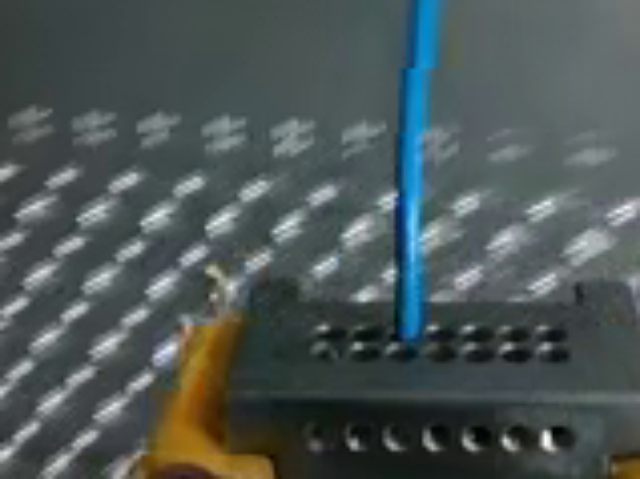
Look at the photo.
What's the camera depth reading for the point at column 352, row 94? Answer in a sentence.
The point at column 352, row 94 sits 31.1 cm from the camera.
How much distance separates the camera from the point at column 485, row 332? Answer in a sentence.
In this image, the depth of the point at column 485, row 332 is roughly 12.0 cm.
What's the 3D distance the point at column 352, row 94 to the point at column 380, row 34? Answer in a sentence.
The actual distance between the point at column 352, row 94 and the point at column 380, row 34 is close to 1.8 cm.
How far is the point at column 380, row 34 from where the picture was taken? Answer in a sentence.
The range from the camera to the point at column 380, row 34 is 30.4 cm.
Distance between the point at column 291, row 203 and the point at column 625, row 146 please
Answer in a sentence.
Taking depth into account, the point at column 291, row 203 and the point at column 625, row 146 are 9.1 cm apart.
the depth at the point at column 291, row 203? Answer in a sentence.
Measured from the camera, the point at column 291, row 203 is 32.6 cm away.
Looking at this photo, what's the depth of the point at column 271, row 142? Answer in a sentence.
The point at column 271, row 142 sits 32.3 cm from the camera.
